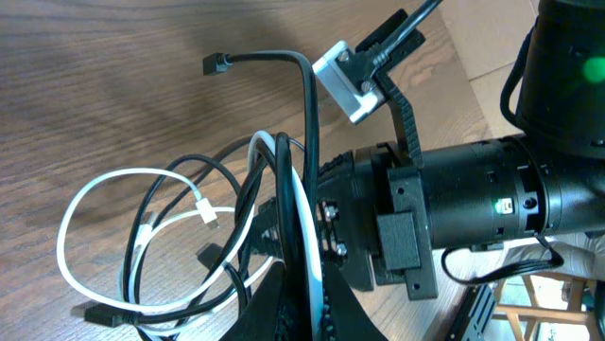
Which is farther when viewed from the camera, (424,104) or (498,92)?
(498,92)

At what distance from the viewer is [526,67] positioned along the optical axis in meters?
0.132

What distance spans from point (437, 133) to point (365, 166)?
543mm

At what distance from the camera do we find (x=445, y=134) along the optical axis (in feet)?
2.141

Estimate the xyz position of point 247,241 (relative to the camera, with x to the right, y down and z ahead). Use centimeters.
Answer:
(-3.4, 4.1, 18.2)

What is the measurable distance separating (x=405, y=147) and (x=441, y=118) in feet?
1.869

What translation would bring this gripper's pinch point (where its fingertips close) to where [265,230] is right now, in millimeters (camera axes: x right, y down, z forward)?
(-22, 1, 83)

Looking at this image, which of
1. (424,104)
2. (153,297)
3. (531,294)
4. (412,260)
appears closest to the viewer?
(412,260)

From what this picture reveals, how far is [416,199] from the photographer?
0.132m

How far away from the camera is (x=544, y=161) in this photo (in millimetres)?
146

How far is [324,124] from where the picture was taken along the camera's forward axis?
1.441 ft

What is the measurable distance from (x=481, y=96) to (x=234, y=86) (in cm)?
69.2

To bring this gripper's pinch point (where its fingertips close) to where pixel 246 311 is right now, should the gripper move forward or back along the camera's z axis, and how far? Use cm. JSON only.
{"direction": "back", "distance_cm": 3.0}

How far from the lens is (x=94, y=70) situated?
10.87 inches

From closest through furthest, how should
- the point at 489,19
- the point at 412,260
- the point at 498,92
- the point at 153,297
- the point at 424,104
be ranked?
the point at 412,260, the point at 153,297, the point at 424,104, the point at 489,19, the point at 498,92

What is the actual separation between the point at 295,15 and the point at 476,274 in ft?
1.933

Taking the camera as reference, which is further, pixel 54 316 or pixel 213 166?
pixel 213 166

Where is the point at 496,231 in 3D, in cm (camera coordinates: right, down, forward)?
(9.6, 3.0, 15.2)

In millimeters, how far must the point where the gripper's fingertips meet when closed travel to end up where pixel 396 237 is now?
58

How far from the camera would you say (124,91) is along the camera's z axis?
0.288m

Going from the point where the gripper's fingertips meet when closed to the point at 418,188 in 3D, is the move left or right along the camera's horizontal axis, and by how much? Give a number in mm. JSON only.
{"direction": "right", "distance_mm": 49}

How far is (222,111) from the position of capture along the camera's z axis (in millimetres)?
347

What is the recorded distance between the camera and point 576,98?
11.4 centimetres

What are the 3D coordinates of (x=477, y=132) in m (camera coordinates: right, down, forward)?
(0.426, -0.095, 0.752)

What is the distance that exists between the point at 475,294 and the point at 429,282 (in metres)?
0.531

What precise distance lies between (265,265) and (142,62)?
0.243m

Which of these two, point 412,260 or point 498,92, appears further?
point 498,92
